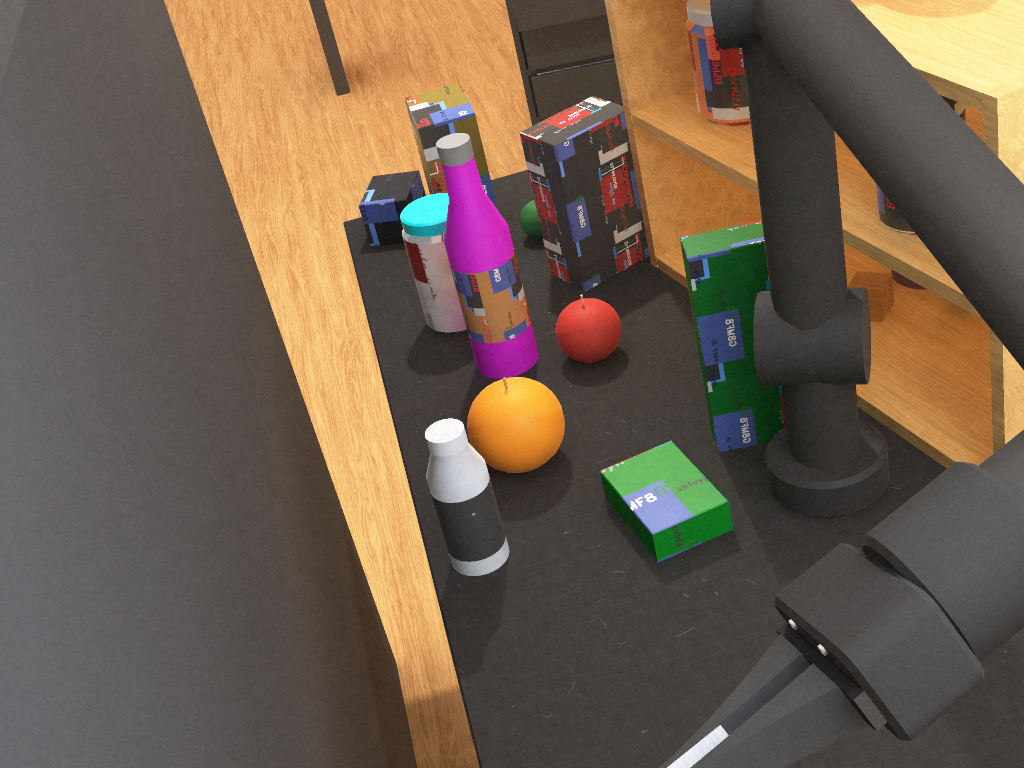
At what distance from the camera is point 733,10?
896 mm

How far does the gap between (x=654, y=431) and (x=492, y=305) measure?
7.59 inches

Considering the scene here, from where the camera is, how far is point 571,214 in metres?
1.394

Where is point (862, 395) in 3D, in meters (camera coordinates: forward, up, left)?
(1.185, -0.009, -0.290)

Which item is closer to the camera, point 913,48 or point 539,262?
point 913,48

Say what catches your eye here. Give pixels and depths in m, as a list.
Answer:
- box (666, 501): 1.098 m
- bottle (464, 500): 1.076 m

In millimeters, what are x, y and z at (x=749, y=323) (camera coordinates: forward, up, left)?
(1115, 47, -185)

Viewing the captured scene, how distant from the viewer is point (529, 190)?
1.658 meters

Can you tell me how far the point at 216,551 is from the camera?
872 mm

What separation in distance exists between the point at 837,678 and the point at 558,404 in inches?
25.59

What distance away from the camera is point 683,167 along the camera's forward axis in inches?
55.57

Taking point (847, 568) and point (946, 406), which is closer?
point (847, 568)

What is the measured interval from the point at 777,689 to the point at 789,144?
0.459m

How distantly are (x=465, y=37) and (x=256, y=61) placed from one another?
679mm

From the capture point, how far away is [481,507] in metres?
1.086

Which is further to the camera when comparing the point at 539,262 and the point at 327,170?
the point at 327,170

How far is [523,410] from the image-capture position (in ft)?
3.840

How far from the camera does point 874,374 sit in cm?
120.5
